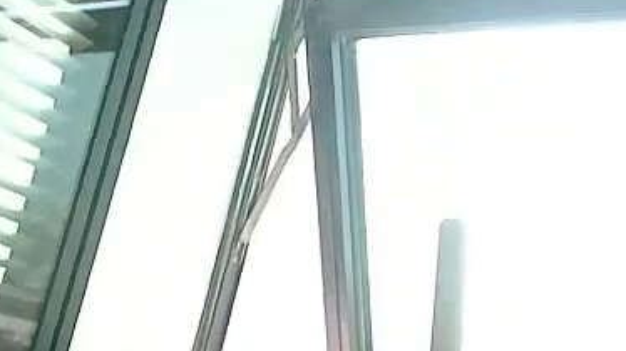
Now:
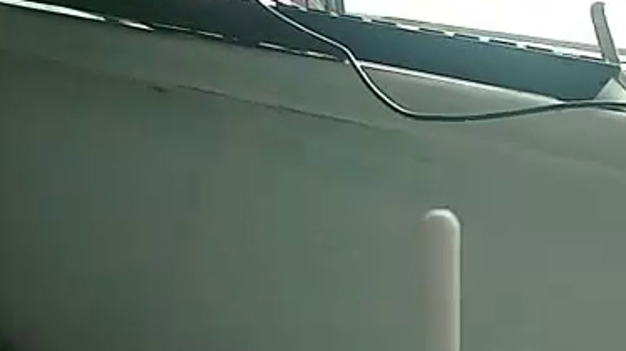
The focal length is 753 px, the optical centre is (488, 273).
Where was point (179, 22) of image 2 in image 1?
out of view
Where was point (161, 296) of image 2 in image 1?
out of view
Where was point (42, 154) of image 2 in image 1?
out of view
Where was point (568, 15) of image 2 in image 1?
out of view
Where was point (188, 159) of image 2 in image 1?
out of view
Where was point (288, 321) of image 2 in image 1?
out of view
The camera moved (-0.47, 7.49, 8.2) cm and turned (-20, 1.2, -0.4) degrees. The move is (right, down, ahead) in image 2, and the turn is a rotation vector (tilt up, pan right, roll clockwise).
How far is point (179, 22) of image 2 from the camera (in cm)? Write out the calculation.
In image 1: out of view, so can't triangulate
Depth by eye ≈ 44.0 cm
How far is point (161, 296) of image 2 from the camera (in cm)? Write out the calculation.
In image 1: out of view, so can't triangulate
Depth by eye ≈ 52.1 cm
